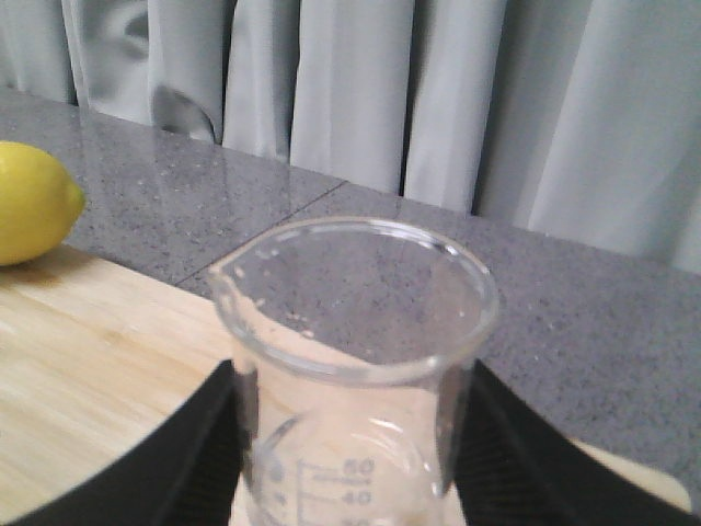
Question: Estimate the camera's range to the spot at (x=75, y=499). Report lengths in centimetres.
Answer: 6.7

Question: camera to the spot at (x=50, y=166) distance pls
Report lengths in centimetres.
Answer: 28.0

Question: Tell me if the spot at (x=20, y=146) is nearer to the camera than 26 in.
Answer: Yes

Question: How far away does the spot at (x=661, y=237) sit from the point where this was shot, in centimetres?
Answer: 41.7

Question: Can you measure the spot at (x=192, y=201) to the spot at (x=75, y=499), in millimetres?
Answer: 390

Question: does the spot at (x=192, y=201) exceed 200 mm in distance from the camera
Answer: Yes

